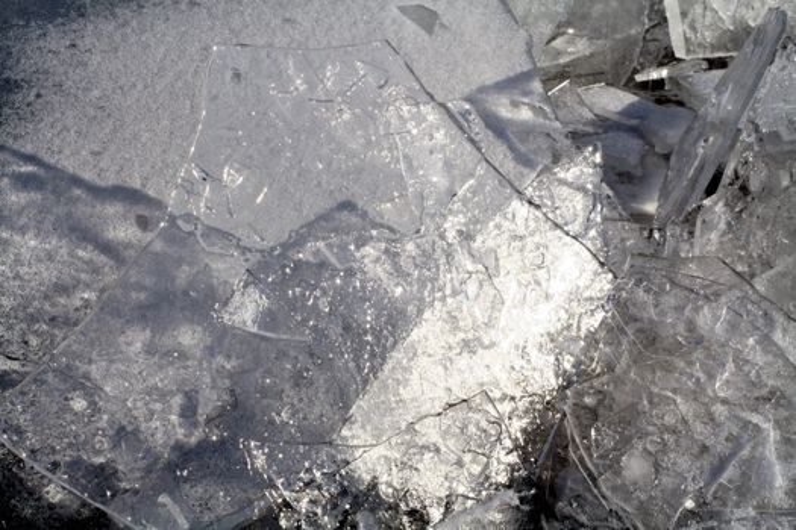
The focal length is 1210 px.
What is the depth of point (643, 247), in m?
1.39
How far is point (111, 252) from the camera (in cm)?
124.9
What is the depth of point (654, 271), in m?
1.33
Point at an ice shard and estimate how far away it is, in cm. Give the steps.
Position in the image: (719, 121)
Endpoints: (660, 224), (781, 11)
Span in the image = sqrt((781 - 660)^2 + (224 - 11)^2) = 245 px
True span ≈ 28.0 cm
Depth = focal length * true span / span in the image = 1210 * 28.0 / 245 = 138.3 cm
